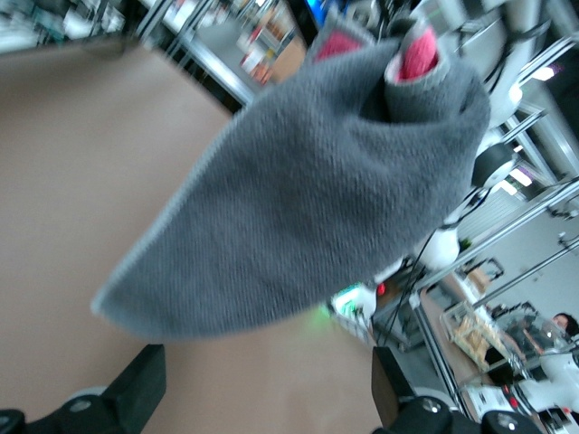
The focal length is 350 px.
Input: What's the real length of the towel at (346, 162), longest dimension? Round it.
Output: My estimate is 0.19 metres.
Input: Give your best guess for how wide the towel at (346, 162) is. Round it.
Output: About 0.10 metres.
